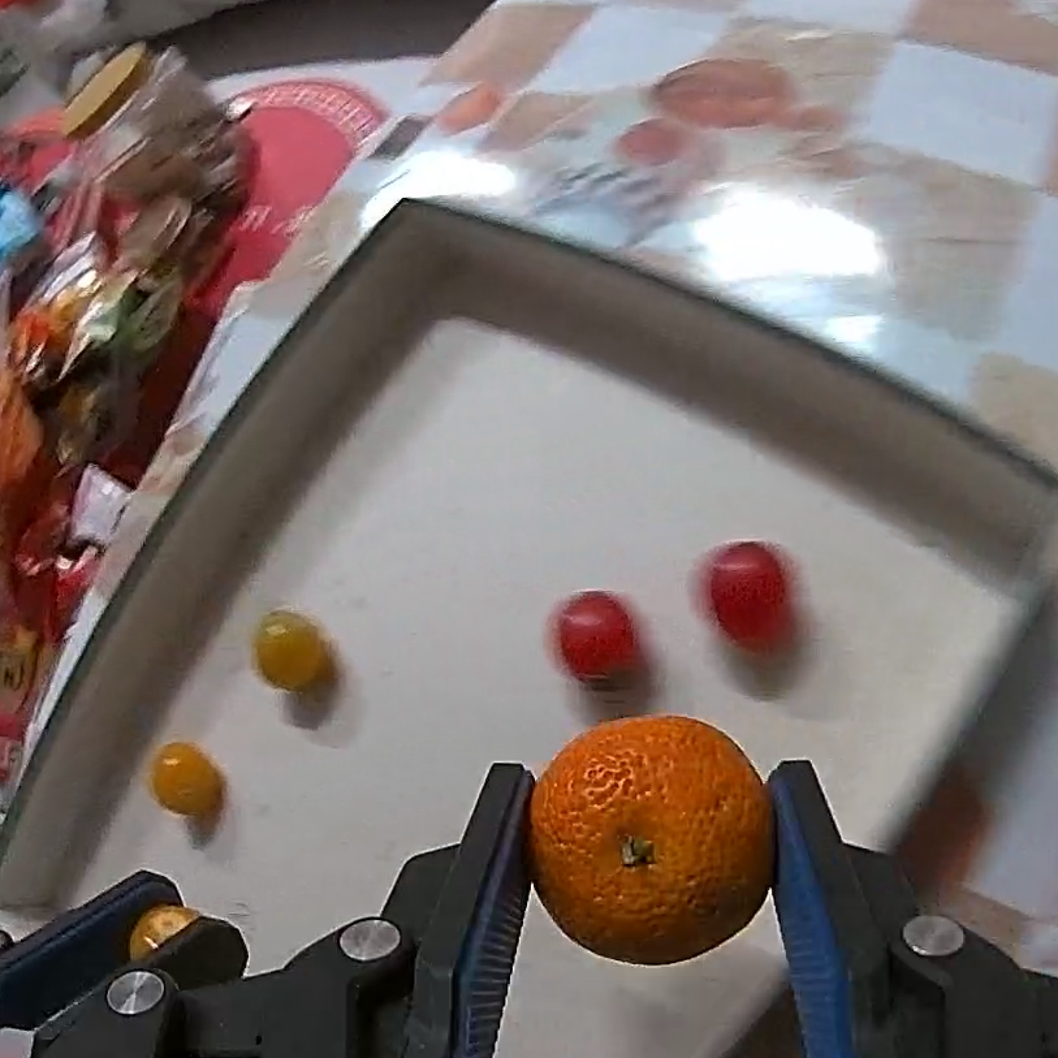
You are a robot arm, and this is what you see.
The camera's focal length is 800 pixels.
Suppose a depth sensor read the red cherry tomato seen at (597, 640) as exactly as far away as the orange seen at (648, 816), and the reading for the orange seen at (648, 816) was accurate. Was the reading for the red cherry tomato seen at (597, 640) too high or too low? Format: JSON
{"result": "too low"}
Scanning the photo from top to bottom, do you reach the orange seen at (648, 816) before the red cherry tomato seen at (597, 640)? Format: JSON
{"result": "no"}
